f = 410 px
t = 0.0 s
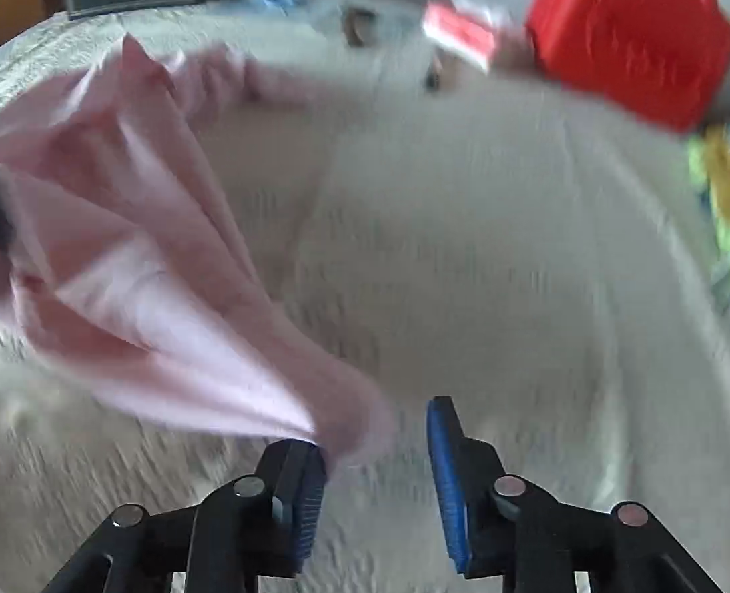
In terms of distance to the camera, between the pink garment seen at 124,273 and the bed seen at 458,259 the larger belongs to the bed.
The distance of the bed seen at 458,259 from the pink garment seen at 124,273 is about 198 millimeters.
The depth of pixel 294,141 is 302 millimeters.
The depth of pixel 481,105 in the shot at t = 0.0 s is 387 millimeters.
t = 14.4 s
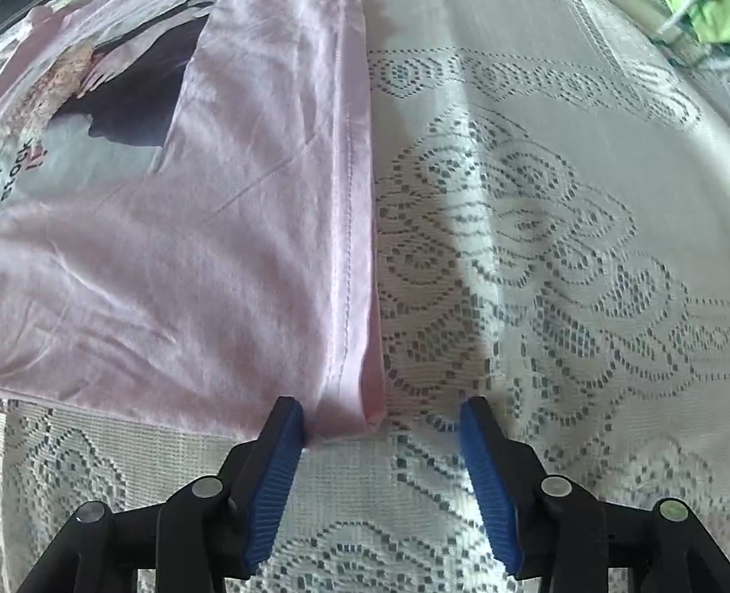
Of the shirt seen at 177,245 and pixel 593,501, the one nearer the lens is pixel 593,501.
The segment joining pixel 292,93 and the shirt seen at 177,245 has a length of 93 millimeters.
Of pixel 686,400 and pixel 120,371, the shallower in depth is pixel 686,400.
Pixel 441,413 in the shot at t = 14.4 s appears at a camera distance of 123 millimeters.
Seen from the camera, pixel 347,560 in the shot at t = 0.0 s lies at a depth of 160 millimeters.
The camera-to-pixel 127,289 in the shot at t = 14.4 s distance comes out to 150 millimeters.
